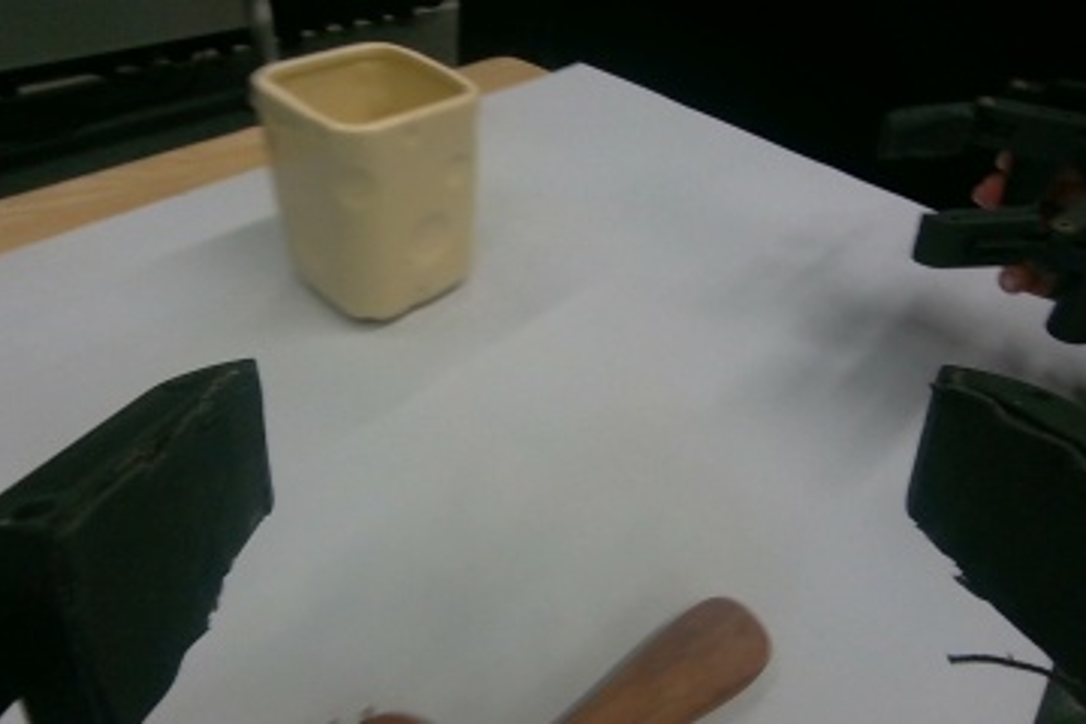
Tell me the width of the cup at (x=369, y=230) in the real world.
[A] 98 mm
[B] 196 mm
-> [A] 98 mm
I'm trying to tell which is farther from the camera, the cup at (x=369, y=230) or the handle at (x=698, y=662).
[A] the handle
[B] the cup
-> [B] the cup
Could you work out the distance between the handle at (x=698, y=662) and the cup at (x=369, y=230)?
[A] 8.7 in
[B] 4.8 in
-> [A] 8.7 in
